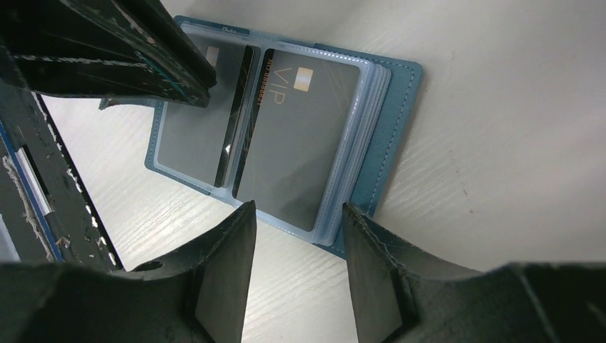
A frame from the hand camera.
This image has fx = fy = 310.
Determine the axial distance between the fingertips and the pale VIP credit card at [306, 87]. Give it in inches. Digits only.
2.0
